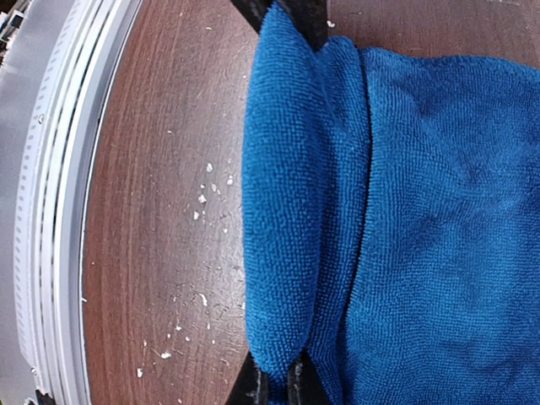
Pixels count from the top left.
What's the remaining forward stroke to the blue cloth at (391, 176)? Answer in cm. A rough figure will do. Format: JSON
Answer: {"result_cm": 2}
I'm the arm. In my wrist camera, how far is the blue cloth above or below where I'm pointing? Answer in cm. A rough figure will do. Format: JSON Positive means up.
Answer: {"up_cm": 6}
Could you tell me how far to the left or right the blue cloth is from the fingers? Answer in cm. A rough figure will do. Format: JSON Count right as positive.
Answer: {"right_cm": 4}
